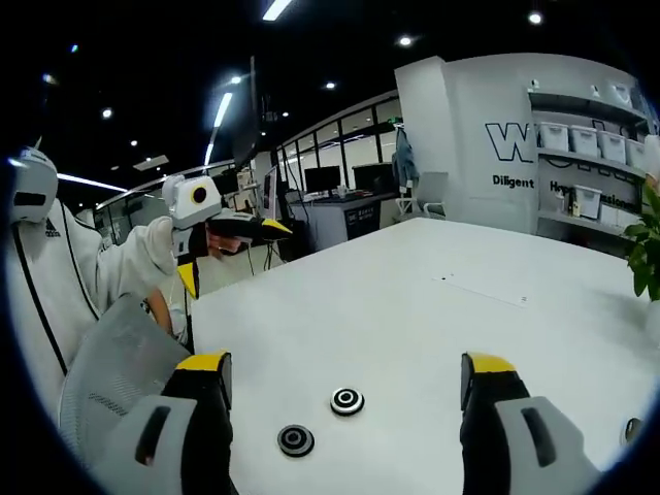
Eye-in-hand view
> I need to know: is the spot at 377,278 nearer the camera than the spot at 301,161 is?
yes
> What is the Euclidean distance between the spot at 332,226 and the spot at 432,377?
7.4 feet
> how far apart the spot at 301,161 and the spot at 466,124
13.9 feet
